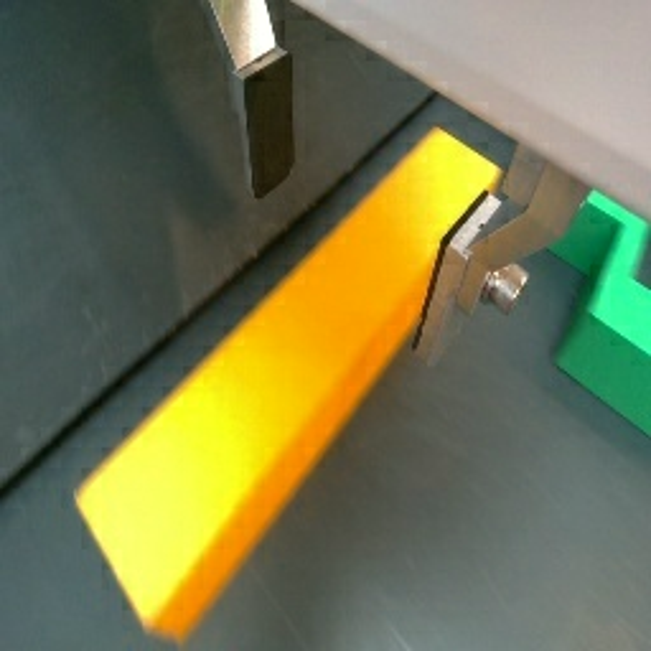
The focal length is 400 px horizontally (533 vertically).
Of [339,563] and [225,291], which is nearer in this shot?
[339,563]

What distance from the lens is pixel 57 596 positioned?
0.443ft

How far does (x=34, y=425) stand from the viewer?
0.149m

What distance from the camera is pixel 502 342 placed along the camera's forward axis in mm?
191

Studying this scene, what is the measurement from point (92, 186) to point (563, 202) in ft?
0.526

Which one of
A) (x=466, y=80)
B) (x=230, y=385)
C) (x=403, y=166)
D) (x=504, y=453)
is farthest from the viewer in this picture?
(x=403, y=166)

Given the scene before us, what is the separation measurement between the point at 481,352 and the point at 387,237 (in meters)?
0.064

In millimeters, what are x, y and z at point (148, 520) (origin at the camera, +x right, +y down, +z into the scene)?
(-48, 41, 113)

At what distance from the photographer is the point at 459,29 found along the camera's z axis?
0.061 meters

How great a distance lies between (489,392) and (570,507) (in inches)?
1.76

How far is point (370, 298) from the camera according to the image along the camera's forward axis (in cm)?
15.3

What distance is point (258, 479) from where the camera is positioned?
0.395ft

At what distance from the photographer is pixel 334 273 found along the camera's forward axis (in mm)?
158

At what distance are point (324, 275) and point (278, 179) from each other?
0.044 meters

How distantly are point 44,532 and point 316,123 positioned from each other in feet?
0.613

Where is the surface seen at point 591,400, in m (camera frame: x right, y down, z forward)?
(0.124, 0.024, 0.178)

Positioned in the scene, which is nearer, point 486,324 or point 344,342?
point 344,342

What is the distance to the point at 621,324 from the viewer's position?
0.524 feet

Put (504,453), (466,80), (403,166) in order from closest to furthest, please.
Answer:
(466,80)
(504,453)
(403,166)

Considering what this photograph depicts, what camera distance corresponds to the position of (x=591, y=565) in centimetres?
14.6

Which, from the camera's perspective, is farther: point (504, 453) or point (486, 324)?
point (486, 324)

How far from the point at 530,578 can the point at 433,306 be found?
0.284 ft

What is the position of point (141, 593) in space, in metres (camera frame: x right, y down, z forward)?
(-0.047, 0.053, 0.104)
